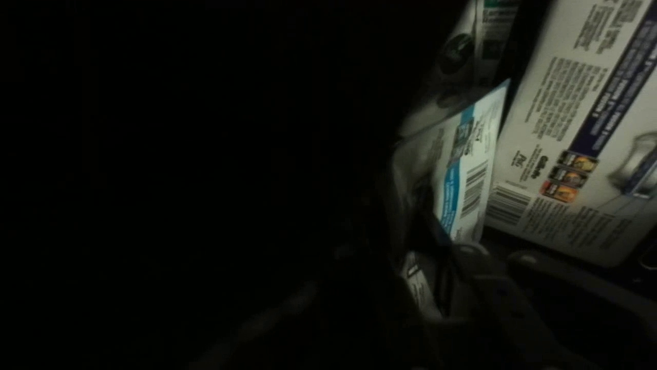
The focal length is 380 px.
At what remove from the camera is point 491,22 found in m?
0.197

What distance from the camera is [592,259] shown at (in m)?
0.209

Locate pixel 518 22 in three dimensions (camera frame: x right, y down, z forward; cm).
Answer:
(9.6, -8.4, 19.3)

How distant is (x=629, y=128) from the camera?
6.57 inches

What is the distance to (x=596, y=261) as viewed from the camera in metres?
0.209

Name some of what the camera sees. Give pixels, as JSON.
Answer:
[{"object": "blue band", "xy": [451, 195]}]

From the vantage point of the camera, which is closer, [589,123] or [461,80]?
[589,123]

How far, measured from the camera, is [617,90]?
0.162 meters

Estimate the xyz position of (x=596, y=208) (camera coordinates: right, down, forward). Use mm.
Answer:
(134, 11, 190)

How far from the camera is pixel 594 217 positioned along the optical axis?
19.3cm

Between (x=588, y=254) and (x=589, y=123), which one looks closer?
(x=589, y=123)

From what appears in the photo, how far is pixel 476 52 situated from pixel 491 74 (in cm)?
1.5

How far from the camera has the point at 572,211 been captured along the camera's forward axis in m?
0.195

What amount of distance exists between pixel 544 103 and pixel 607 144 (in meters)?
0.035

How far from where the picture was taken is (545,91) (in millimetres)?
170

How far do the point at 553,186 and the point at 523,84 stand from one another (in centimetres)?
5.7
